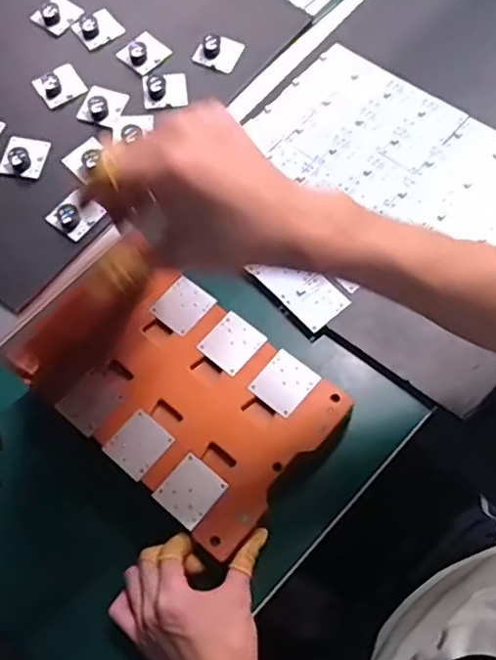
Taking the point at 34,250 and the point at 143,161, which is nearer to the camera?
the point at 143,161

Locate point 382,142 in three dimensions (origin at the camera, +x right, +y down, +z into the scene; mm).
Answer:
(139, -193, 641)

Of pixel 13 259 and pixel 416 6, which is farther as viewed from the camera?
pixel 416 6

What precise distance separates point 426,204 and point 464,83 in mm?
217

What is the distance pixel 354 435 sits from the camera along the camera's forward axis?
0.561m

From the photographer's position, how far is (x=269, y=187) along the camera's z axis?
347 mm

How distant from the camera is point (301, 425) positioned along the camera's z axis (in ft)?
1.649

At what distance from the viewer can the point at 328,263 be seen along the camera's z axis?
35.0 centimetres

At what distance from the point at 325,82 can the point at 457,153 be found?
0.169m

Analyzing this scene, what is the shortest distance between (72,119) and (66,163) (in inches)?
2.26

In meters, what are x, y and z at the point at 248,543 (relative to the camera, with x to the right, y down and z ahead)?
(0.001, 0.170, 0.476)

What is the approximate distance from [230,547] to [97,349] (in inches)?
8.45

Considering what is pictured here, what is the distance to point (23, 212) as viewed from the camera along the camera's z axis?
2.109 feet

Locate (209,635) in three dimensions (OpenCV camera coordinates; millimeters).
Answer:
(-27, 219, 424)

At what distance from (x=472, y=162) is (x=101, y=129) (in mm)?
394

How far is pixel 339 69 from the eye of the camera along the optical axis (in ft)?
2.274

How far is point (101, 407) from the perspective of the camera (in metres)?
0.525

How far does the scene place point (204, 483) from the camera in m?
0.487

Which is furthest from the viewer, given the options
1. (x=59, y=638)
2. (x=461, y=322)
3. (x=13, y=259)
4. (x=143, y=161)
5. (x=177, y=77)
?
(x=177, y=77)

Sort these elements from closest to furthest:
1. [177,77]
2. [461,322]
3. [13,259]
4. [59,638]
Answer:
[461,322]
[59,638]
[13,259]
[177,77]

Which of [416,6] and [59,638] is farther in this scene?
[416,6]

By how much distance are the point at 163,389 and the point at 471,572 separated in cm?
34.1

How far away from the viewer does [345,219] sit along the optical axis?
0.362m
